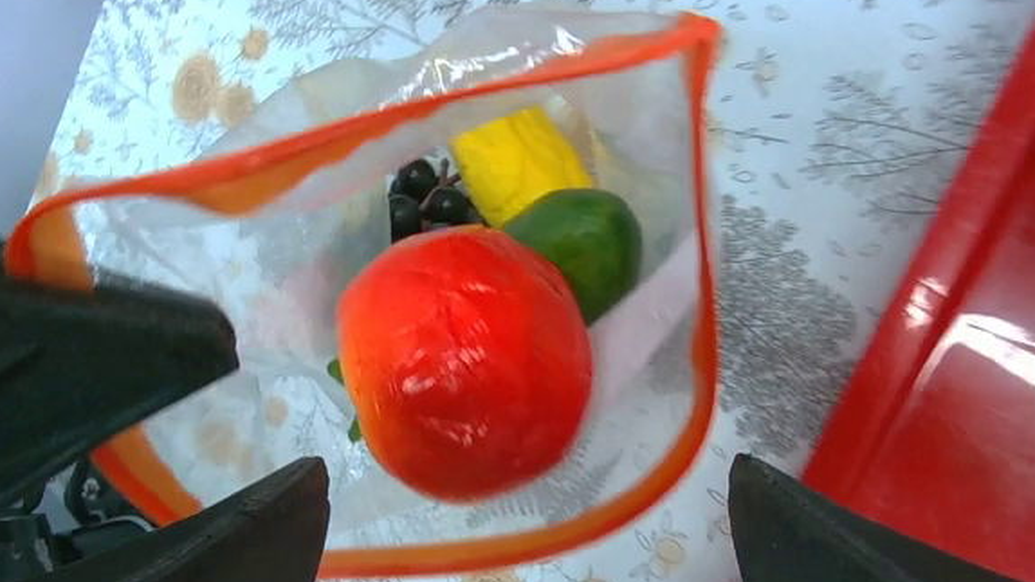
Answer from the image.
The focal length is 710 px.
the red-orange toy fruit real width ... 2.4 in
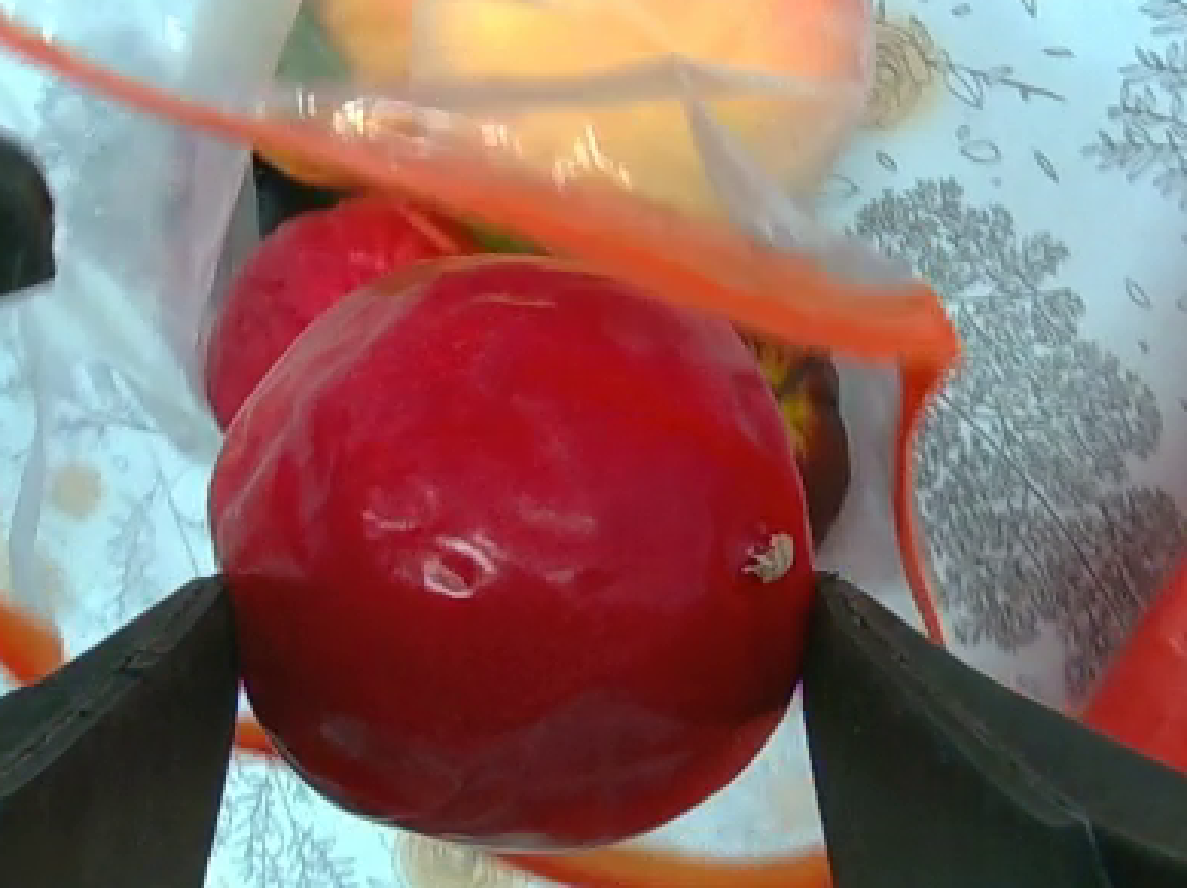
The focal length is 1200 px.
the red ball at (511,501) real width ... 2.5 in
